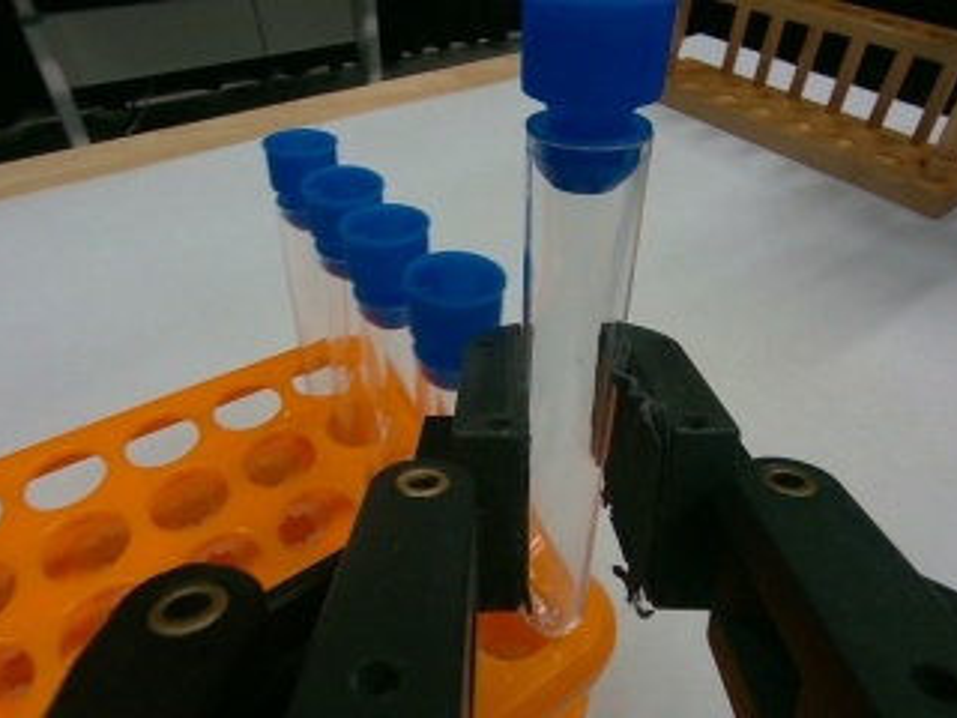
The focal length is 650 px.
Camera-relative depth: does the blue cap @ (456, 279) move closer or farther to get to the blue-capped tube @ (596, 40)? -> Closer
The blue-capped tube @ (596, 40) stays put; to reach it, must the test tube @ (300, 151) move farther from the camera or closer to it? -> Closer
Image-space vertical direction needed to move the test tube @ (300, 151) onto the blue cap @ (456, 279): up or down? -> Down
